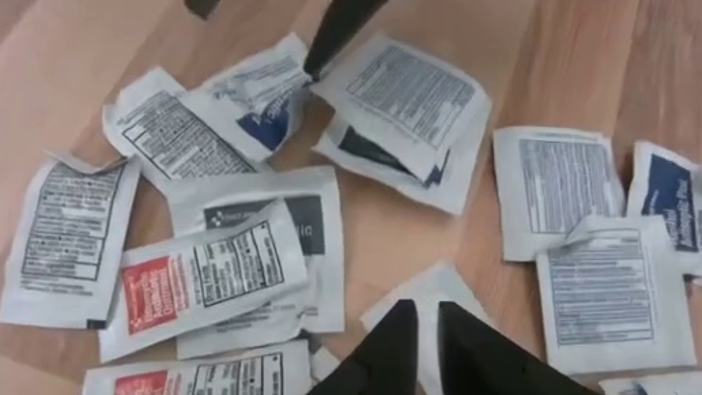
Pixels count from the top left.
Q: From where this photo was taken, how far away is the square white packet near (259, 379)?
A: The square white packet near (259, 379) sits about 12.0 cm away.
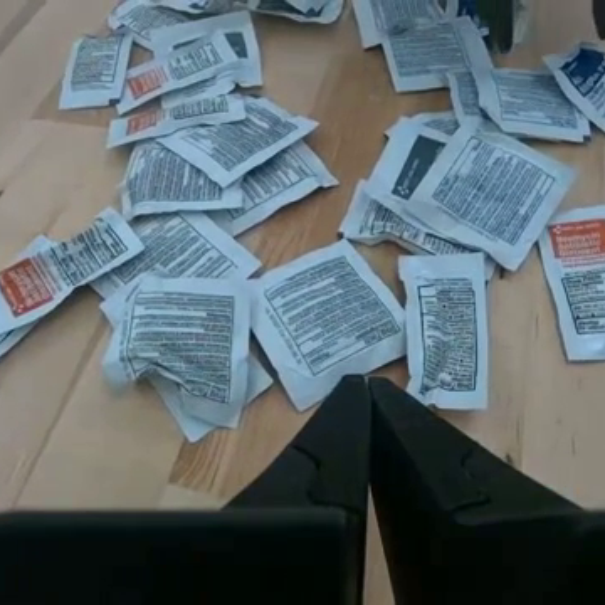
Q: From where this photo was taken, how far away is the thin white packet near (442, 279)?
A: The thin white packet near (442, 279) sits about 19.8 cm away.
